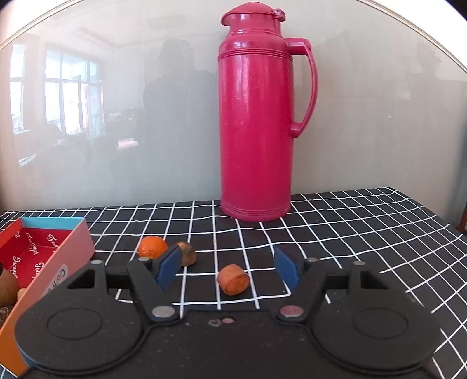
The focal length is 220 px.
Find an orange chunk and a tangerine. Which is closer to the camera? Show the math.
Orange chunk: pixel (233, 279), depth ≈ 20.8 cm
Tangerine: pixel (152, 247), depth ≈ 24.5 cm
Depths: 20.8 < 24.5
Answer: orange chunk
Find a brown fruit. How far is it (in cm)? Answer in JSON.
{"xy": [187, 253], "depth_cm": 25.9}
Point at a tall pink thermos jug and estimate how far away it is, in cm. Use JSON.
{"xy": [254, 131], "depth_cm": 32.2}
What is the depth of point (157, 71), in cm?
37.3
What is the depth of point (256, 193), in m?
0.35
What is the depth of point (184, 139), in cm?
43.2
